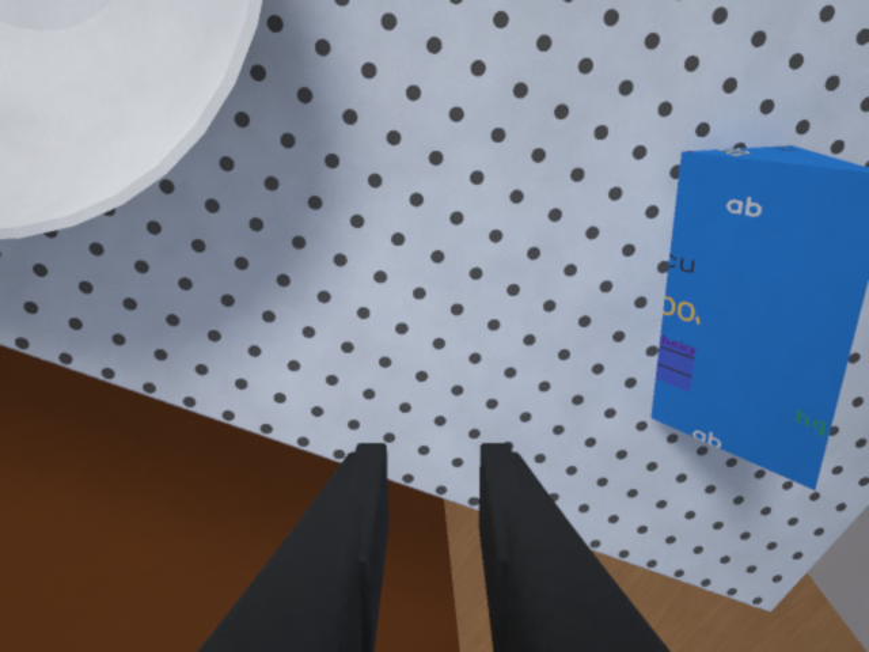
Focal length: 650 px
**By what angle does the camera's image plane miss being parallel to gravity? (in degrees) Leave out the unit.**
65

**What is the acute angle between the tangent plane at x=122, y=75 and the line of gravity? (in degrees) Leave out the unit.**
51

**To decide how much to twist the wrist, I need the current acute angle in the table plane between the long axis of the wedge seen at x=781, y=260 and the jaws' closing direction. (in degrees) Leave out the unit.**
88

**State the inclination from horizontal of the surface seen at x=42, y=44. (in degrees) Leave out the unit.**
14

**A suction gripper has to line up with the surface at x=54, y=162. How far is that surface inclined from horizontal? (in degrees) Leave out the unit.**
58

